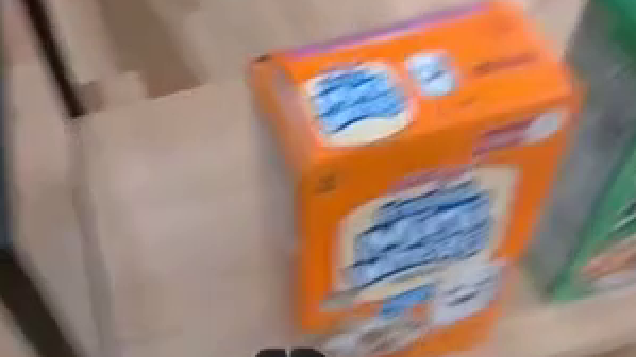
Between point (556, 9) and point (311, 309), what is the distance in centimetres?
34.8

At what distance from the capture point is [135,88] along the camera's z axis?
17.19 inches

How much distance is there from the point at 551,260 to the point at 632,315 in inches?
1.66

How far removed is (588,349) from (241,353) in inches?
5.19

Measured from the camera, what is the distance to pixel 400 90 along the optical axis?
0.569 feet

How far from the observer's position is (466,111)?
171 millimetres

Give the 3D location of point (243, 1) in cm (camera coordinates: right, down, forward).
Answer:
(-5.4, -12.3, 49.8)

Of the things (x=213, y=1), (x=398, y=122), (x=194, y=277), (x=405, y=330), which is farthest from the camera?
(x=213, y=1)

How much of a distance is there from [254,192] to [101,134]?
0.090m

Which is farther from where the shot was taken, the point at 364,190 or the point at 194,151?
the point at 194,151

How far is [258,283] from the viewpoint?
0.289 meters

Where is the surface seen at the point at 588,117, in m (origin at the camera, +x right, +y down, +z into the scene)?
(0.081, -0.017, 0.225)

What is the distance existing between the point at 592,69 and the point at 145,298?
7.27 inches

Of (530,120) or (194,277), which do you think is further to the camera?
(194,277)

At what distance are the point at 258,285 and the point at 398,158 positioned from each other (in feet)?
0.444

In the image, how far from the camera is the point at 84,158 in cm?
33.8

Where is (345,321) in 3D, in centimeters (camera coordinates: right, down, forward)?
(0.8, 4.6, 21.8)

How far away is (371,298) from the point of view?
21.3 cm

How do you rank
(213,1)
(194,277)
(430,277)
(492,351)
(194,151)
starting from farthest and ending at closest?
(213,1), (194,151), (194,277), (492,351), (430,277)

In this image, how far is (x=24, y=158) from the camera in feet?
1.297

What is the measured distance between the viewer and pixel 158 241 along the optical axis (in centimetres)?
30.4

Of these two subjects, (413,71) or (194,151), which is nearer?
(413,71)

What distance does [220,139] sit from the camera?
13.74 inches
